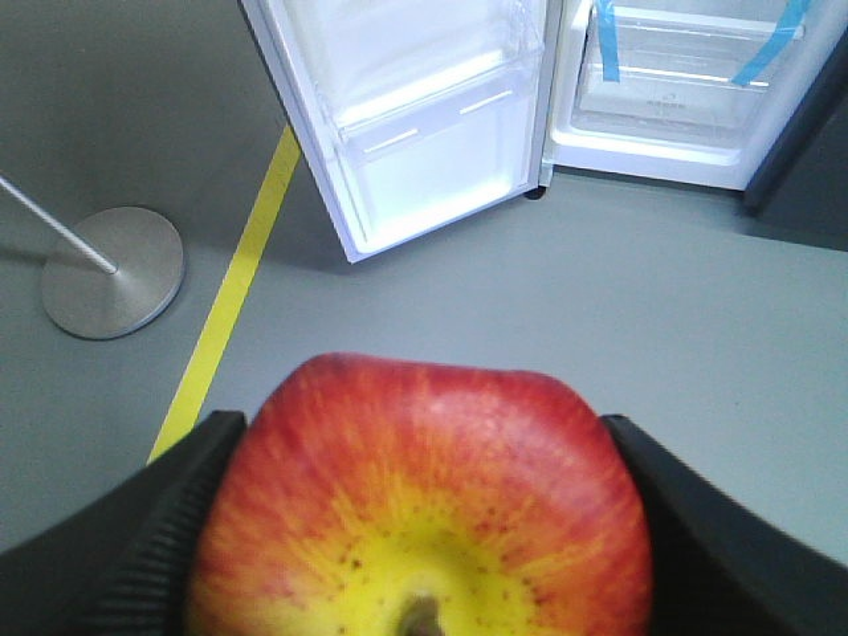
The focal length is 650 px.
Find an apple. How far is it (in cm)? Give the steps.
Location: (402, 497)
Endpoints: (217, 494), (637, 494)
Apparent size = 637 - 217 = 420 px
True size ~ 5.9 cm
Distance = focal length * true size / apparent size = 650 * 5.9 / 420 = 9.1 cm
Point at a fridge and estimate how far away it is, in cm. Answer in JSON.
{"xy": [433, 111], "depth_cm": 85.8}
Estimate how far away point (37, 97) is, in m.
1.521
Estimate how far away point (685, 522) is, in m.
0.084
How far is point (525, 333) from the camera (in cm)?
114.9
